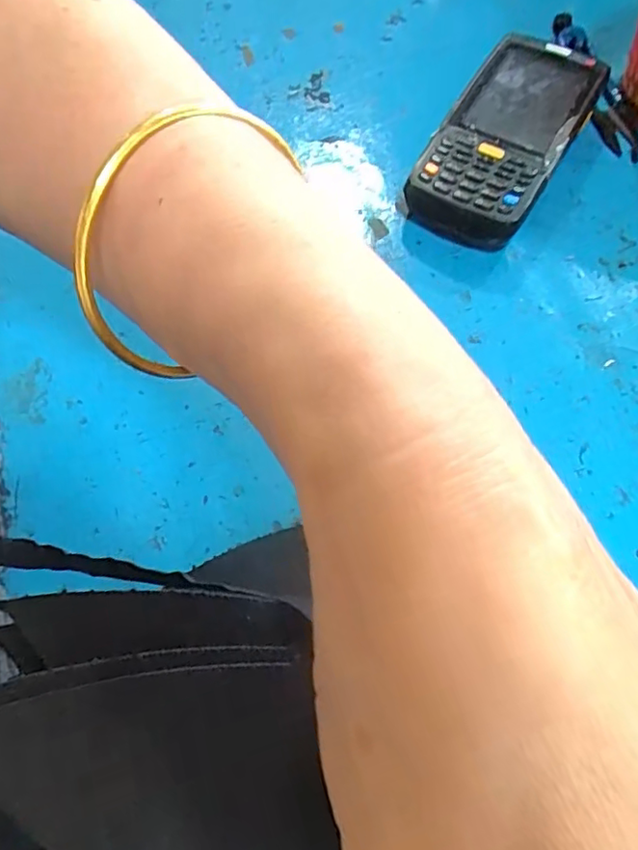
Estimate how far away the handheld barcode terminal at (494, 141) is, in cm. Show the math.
Edge pixels: (563, 47), (444, 238)
Physical size ≈ 13.1 cm
Size in the image = sqrt((563 - 444)^2 + (238 - 47)^2) = 225 px
Focal length ≈ 600 px
Depth = focal length * physical size / size in the image = 600 * 13.1 / 225 = 34.9 cm
